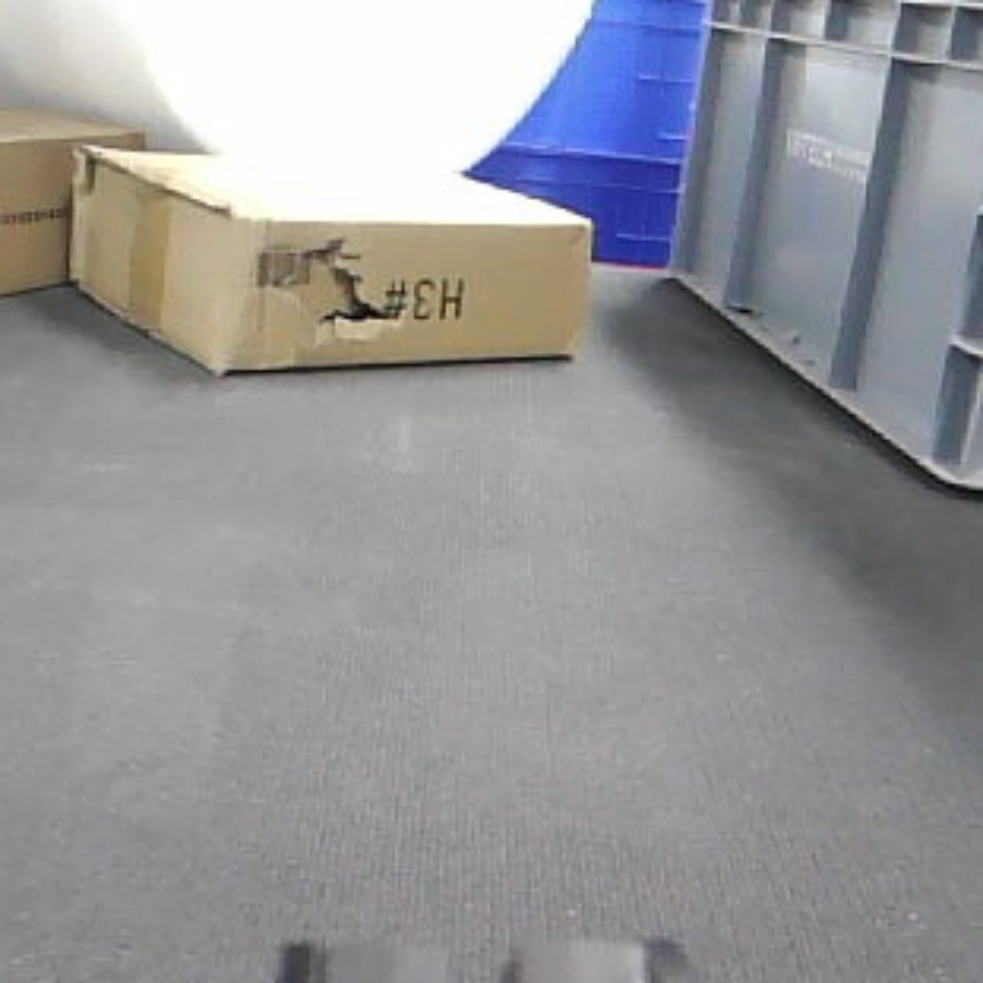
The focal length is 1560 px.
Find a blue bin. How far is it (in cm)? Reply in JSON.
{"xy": [602, 146], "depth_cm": 153.7}
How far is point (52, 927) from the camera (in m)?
0.38
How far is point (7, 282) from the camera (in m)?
0.98
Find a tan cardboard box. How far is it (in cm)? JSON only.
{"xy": [257, 267], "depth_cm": 84.2}
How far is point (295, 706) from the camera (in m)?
0.50
